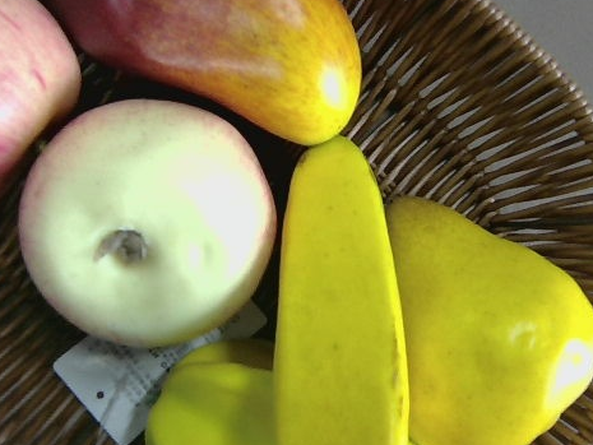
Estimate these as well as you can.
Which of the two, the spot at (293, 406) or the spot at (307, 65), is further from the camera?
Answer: The spot at (307, 65)
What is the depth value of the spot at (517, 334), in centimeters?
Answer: 17.7 centimeters
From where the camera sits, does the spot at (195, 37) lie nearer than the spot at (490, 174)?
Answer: Yes
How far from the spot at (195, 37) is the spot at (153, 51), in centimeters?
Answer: 1.4 centimeters
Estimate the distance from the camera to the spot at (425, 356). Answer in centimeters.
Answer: 18.2 centimeters
